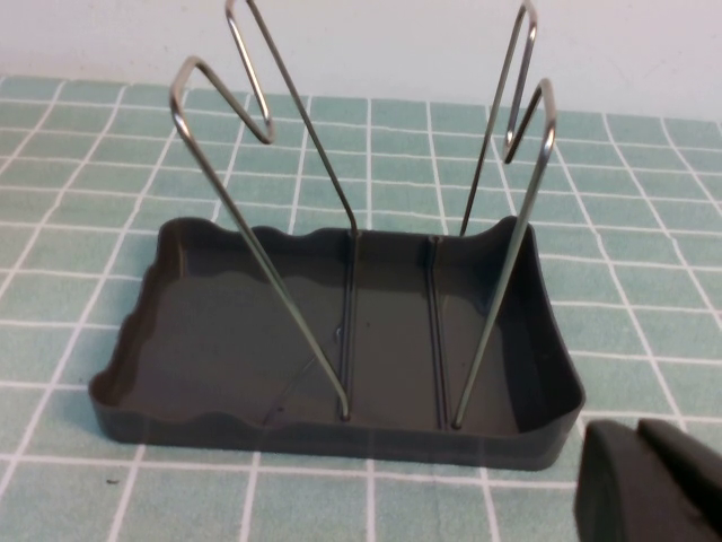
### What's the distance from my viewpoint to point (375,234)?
approximately 40.3 centimetres

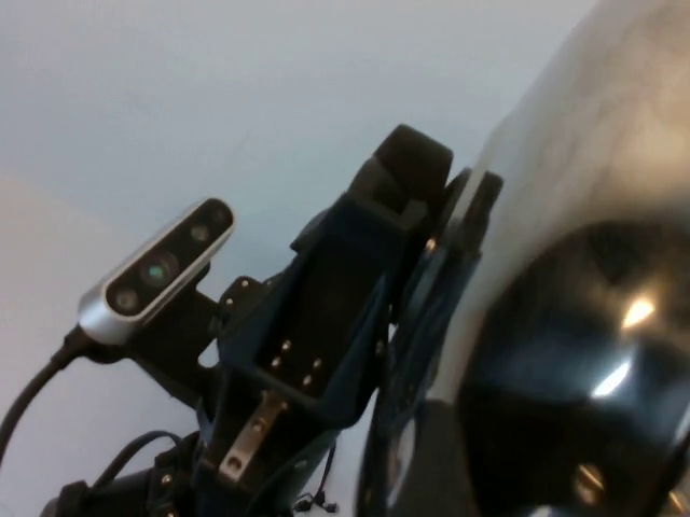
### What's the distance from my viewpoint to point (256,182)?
approximately 64.5 centimetres

